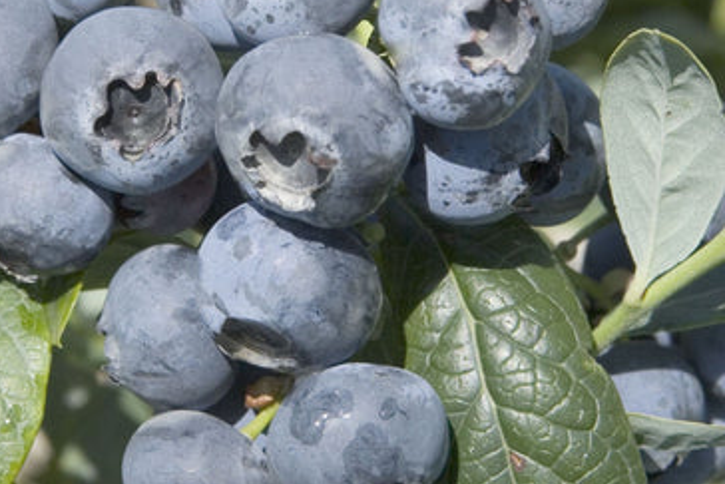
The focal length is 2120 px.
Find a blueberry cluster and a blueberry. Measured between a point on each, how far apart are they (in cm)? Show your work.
Blueberry cluster: at (261, 138), depth ≈ 16.7 cm
Blueberry: at (313, 128), depth ≈ 16.5 cm
Offset in the image plane ≈ 0.4 cm
Depth offset = 16.7 − 16.5 = 0.2 cm
Total distance = √(offset in the image plane² + depth offset²) = √(0.4² + 0.2²) = 0.4 cm
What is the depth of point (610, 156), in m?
0.19
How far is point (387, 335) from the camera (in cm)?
19.2
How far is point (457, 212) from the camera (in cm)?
17.9
